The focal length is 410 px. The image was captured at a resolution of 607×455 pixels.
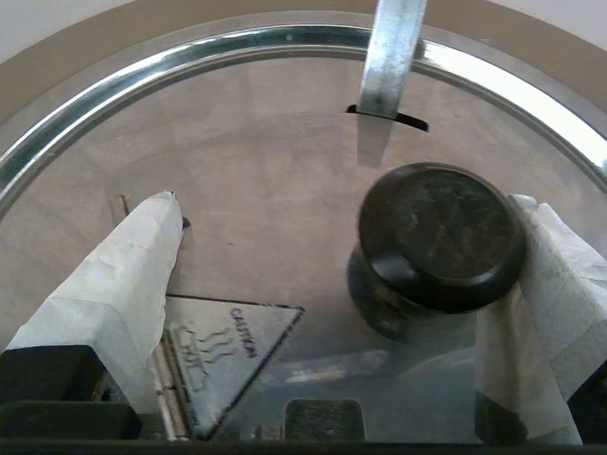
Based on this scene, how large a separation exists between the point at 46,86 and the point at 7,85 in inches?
0.56

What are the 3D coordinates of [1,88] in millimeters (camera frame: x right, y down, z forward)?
(-112, -52, 152)

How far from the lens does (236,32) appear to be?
0.17 m

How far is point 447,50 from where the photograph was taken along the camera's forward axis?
0.547 ft

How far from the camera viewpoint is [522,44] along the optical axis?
17.7 cm

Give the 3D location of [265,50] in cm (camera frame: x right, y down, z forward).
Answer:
(-1.6, -7.5, 17.4)

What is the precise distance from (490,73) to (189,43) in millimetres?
122

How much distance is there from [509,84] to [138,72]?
5.79 inches

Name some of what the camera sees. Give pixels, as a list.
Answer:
- handle (389,56)
- black knob (438,234)
- sticker (222,354)
- stainless lid (255,208)

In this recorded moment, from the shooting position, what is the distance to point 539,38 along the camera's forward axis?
179 mm

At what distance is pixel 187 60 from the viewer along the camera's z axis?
16.8cm

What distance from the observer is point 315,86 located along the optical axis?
0.17 meters

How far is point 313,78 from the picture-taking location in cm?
17.0

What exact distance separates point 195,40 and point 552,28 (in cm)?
15.6

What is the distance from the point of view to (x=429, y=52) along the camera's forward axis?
16.8cm
